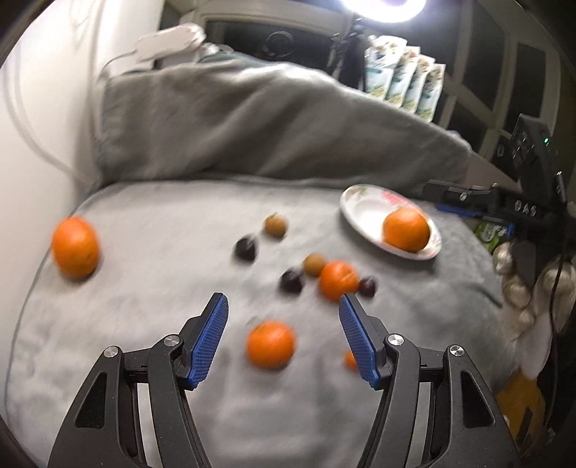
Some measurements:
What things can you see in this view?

There are round orange items, small dark and brown round items, a plate, a bunched grey cloth, some upright packets, a bright light and a black robot arm.

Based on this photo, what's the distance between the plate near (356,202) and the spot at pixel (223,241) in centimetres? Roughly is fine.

22cm or so.

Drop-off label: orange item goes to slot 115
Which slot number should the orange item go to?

The orange item should go to slot 115.

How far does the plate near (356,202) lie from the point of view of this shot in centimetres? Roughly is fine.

Somewhere near 35cm.

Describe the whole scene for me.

A table with a grey covering has round orange items and smaller dark and brown ones scattered across it, and a plate holding an orange item sits towards the back right. A bunched grey cloth runs along the back, with upright packets and a bright light behind it. A black robot arm reaches in from the right, and the camera's own gripper with blue fingertips shows at the bottom.

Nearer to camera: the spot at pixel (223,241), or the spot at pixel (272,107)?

The spot at pixel (223,241), I think.

